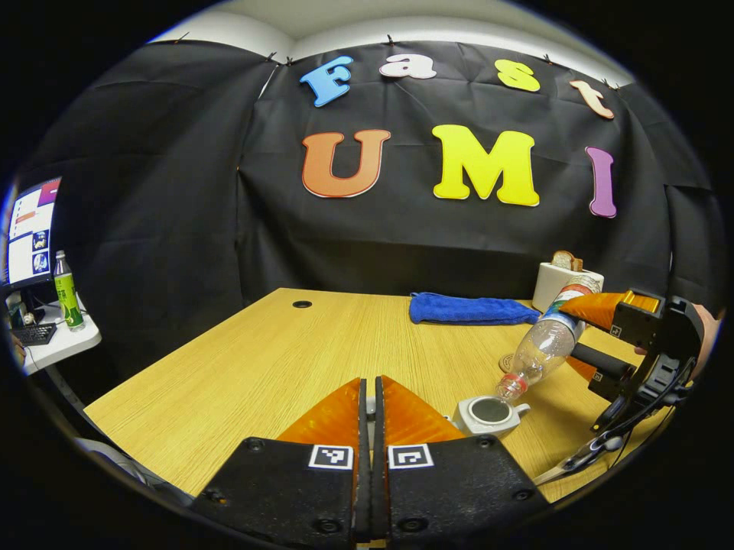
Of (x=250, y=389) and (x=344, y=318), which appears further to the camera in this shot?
(x=344, y=318)

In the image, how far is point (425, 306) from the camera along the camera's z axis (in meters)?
0.60

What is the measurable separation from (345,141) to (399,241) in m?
0.43

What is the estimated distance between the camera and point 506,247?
64.0 centimetres

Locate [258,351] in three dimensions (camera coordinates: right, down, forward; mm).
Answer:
(-190, 149, 379)

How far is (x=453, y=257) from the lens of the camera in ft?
2.25

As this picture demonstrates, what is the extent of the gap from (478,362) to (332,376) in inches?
9.67

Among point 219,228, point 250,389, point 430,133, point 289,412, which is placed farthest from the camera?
point 219,228

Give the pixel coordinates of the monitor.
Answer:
(30,231)

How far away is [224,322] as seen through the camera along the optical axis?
47.8 centimetres

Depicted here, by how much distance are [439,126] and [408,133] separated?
0.344 feet

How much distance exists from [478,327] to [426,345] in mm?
166

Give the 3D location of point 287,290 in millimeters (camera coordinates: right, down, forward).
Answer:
(-261, 57, 774)

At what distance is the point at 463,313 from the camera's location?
543 mm

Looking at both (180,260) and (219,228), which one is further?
(219,228)

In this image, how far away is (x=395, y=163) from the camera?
2.253ft

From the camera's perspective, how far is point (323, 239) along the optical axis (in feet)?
2.47

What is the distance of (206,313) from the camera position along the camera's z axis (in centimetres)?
69.3
